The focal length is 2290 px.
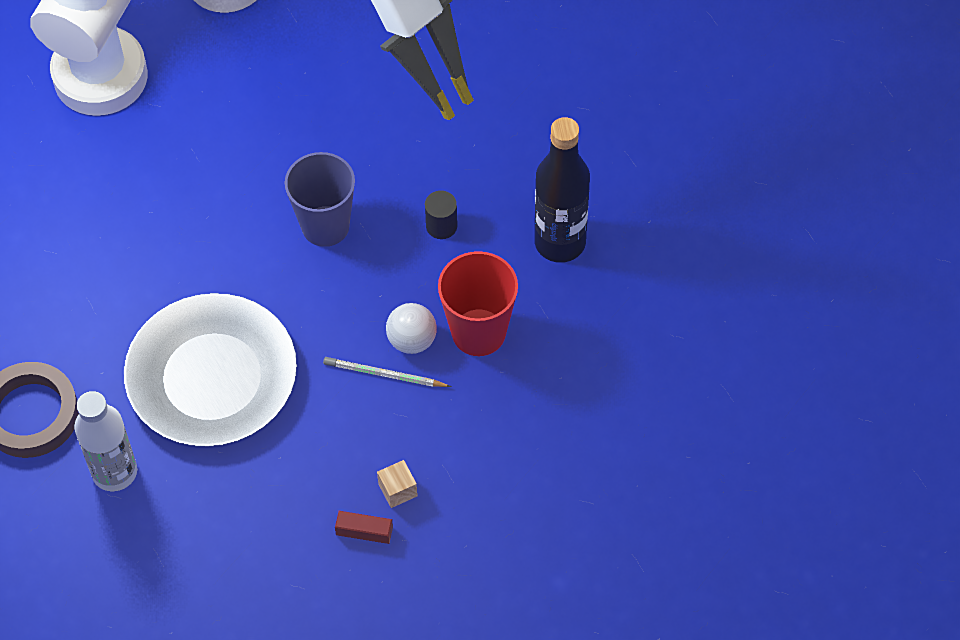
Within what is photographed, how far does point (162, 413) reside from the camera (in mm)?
2532

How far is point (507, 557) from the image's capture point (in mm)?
2457

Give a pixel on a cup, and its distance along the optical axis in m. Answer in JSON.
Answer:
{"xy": [478, 300], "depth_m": 2.587}

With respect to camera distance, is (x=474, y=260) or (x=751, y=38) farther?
(x=751, y=38)

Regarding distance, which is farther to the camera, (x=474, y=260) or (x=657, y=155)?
(x=657, y=155)

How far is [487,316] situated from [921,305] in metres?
0.494

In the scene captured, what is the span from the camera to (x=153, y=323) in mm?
2576

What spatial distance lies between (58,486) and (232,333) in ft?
0.855

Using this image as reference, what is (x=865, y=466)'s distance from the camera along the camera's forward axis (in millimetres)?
2506

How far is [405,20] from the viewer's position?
2407mm

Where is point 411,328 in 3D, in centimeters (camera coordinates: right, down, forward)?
(-7.6, 0.9, 253.4)

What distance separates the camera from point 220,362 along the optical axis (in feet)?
8.435

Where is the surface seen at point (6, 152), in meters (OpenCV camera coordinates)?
(-0.562, -0.199, 2.715)

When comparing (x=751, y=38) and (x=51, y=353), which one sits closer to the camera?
(x=51, y=353)

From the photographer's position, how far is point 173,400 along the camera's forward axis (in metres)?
2.548

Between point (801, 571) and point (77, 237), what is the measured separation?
914mm

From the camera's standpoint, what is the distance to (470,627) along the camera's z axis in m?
2.419

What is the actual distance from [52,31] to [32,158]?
0.172 m
